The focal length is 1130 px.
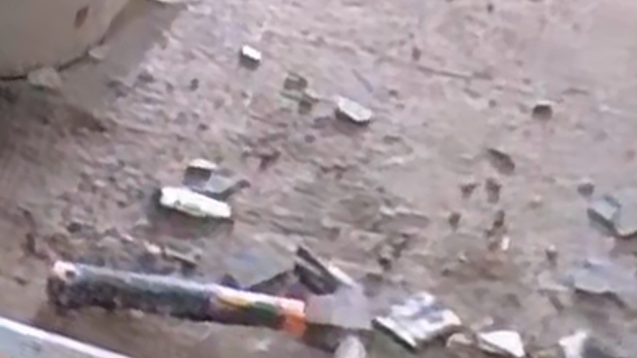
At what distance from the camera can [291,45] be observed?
1.216 metres

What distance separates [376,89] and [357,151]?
0.129 m

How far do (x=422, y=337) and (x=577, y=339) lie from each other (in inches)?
4.91

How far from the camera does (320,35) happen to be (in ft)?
4.068

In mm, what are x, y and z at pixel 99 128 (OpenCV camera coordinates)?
(-204, -46, 1043)

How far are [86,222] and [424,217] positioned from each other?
30.0 centimetres

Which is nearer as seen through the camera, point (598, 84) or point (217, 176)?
point (217, 176)

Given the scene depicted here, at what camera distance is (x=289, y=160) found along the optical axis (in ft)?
3.490

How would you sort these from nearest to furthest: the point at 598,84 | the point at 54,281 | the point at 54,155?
the point at 54,281 → the point at 54,155 → the point at 598,84

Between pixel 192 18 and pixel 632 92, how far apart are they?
480 mm

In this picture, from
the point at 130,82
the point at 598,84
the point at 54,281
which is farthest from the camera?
the point at 598,84

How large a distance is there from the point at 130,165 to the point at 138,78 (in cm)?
15.0

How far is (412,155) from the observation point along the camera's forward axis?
3.604 ft

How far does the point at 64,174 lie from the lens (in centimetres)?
98.2

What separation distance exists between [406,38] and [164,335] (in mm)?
560

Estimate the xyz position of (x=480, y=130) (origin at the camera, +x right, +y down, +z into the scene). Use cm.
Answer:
(16.0, -4.9, 116.4)

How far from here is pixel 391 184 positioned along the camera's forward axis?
1.055 metres

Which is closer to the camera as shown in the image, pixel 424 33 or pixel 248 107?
pixel 248 107

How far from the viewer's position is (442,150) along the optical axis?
3.676 feet

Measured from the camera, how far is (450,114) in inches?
46.55

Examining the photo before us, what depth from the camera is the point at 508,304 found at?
0.965 metres

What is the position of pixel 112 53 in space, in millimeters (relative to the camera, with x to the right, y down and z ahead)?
(-211, -129, 1144)
